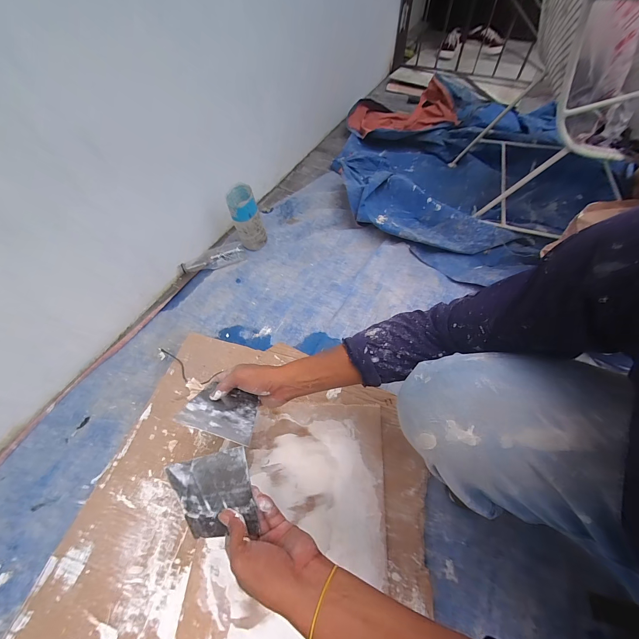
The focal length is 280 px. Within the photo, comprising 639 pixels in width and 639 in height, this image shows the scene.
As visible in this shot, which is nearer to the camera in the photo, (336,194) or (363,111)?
(336,194)

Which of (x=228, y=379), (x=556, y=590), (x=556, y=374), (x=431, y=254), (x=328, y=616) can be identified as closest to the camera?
(x=328, y=616)

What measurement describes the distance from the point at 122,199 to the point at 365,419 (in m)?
0.725

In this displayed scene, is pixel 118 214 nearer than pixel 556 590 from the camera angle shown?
No

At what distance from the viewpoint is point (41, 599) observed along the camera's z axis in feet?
1.534

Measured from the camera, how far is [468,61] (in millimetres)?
1673

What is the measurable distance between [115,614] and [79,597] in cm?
7.1

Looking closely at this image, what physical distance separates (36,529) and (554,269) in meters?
0.881

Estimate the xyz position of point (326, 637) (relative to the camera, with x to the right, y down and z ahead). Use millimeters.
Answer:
(6, 270, 241)

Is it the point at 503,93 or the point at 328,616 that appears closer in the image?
the point at 328,616

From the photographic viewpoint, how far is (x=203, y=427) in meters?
0.381

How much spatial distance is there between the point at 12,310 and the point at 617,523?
87.9cm

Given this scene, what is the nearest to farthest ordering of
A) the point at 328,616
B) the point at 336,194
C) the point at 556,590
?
the point at 328,616, the point at 556,590, the point at 336,194

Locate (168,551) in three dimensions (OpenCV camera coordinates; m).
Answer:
(-0.260, 0.400, 0.492)

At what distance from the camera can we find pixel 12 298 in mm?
509

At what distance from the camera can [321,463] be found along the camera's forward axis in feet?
1.815

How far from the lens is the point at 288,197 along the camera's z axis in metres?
1.002

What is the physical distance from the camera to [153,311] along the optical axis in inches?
29.92

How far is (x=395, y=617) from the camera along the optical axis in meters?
0.249

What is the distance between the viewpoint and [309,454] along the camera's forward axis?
56.3cm

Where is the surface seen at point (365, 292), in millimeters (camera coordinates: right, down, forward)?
(127, -75, 779)

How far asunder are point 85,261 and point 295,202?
2.058ft

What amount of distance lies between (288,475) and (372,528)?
0.571 feet
